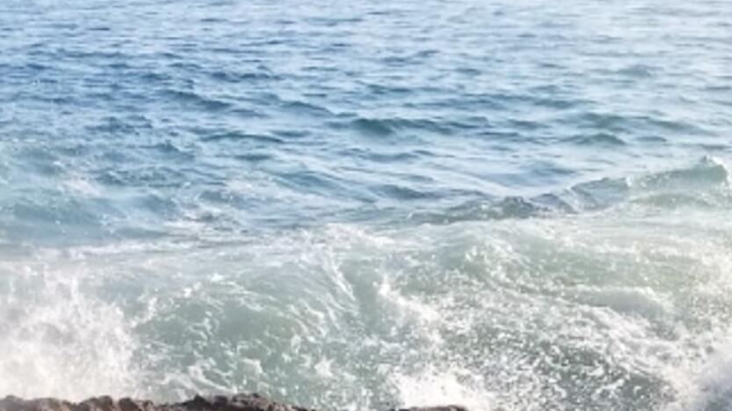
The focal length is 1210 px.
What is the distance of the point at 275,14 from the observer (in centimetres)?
3291

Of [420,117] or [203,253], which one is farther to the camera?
[420,117]

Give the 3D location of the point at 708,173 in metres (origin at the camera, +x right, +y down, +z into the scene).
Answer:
(3.65, -0.33, 13.86)

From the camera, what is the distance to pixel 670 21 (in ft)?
103

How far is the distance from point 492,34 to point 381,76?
747 cm

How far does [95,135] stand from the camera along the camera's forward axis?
1515cm

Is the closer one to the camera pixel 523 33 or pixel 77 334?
pixel 77 334

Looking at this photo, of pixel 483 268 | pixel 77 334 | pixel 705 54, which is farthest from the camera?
pixel 705 54

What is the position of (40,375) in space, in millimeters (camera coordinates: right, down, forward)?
(-1953, 1022, 7091)

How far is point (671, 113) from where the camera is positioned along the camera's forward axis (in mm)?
18016

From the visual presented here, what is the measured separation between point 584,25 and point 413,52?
7.01 m

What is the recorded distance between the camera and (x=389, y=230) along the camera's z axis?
11.3m

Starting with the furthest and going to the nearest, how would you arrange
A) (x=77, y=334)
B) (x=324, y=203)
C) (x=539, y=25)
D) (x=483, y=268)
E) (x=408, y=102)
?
(x=539, y=25), (x=408, y=102), (x=324, y=203), (x=483, y=268), (x=77, y=334)

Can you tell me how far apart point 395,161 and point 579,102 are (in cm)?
528

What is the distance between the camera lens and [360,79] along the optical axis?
70.1ft

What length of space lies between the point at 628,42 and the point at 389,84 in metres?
8.18

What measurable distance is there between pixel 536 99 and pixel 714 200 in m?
6.95

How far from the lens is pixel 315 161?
14545 millimetres

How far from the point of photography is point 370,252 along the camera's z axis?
1045cm

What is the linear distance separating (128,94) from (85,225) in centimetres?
793

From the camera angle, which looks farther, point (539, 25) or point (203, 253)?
point (539, 25)

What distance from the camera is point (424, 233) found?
11.2 metres

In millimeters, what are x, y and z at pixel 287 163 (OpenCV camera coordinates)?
(-926, -498, 14344)
